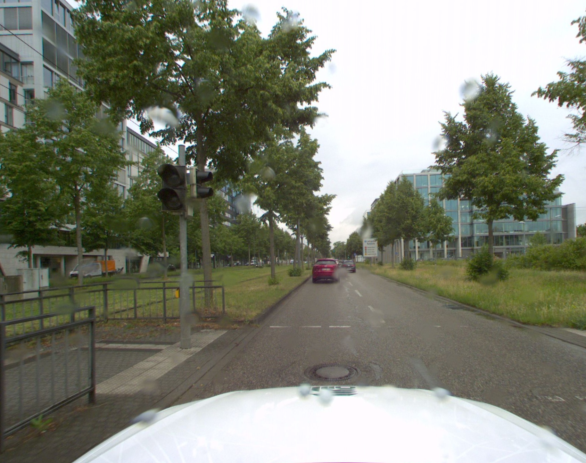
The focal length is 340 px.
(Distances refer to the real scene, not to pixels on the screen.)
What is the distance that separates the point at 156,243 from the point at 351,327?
47671 mm

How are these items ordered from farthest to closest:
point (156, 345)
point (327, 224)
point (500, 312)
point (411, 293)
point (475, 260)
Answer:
point (327, 224)
point (475, 260)
point (411, 293)
point (500, 312)
point (156, 345)

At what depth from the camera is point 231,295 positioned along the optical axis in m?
13.3

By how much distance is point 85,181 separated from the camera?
1884 cm

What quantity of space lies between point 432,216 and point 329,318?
2177 centimetres

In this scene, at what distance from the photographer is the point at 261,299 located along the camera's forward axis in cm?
1127

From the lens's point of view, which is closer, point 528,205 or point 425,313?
point 425,313

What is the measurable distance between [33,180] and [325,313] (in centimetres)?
1616

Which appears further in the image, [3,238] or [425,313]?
[3,238]

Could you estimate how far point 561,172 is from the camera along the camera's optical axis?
54.2 feet

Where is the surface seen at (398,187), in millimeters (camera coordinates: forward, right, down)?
(38089, 12255, -4953)

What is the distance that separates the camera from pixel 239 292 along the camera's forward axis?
14.6 meters

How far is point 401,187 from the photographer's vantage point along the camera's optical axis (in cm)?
3758

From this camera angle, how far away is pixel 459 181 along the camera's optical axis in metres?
16.6

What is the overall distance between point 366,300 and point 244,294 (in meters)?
5.07

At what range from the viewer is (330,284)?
821 inches

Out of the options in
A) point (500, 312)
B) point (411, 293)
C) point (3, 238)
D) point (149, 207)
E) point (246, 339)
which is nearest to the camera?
point (246, 339)

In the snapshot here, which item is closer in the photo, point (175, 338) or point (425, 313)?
point (175, 338)

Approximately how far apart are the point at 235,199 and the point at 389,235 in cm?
3238

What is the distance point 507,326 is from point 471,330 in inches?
41.7

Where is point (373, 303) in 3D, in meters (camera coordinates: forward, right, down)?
(11.44, 2.85, 2.47)

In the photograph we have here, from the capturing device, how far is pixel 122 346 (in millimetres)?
6002

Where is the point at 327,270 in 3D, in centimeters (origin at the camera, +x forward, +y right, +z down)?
(2107, 224, 244)
